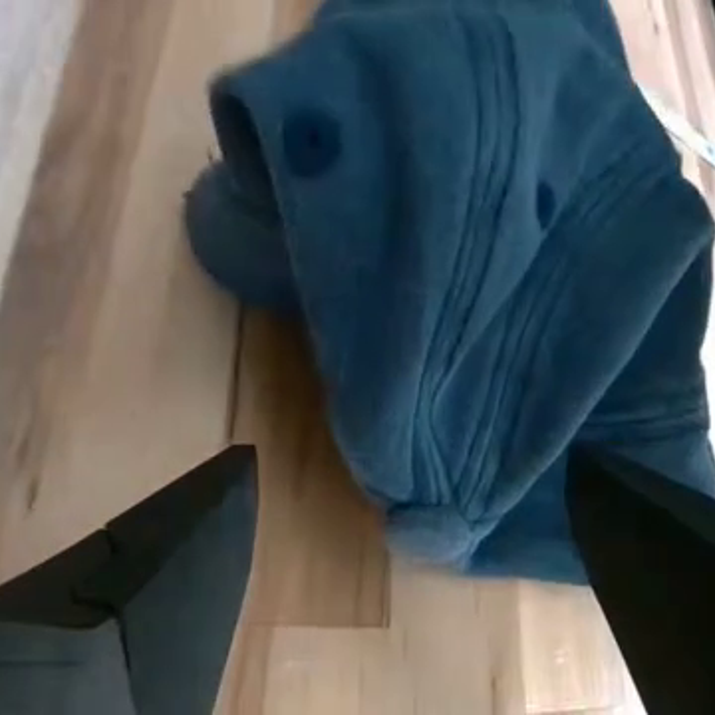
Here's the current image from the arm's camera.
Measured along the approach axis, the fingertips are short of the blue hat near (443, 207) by 9 mm.
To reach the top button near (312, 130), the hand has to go left.
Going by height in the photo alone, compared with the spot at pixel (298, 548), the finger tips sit higher.
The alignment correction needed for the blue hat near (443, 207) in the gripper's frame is 3 mm right and 42 mm up.
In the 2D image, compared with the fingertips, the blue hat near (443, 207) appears higher.
